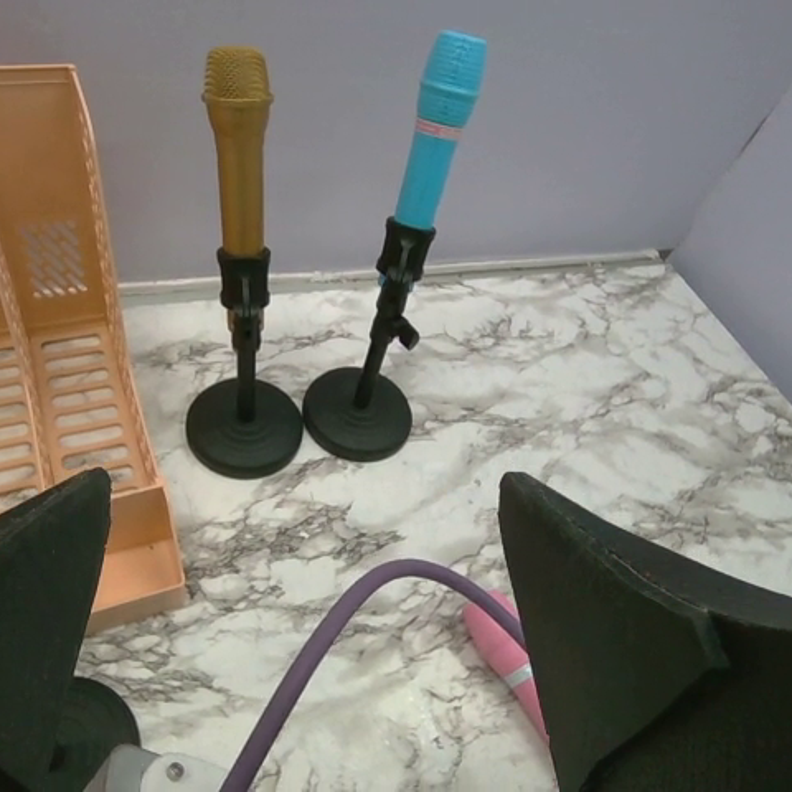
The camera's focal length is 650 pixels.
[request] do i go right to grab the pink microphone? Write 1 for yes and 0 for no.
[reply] 1
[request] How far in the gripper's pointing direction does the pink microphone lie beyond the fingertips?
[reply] 9.9 cm
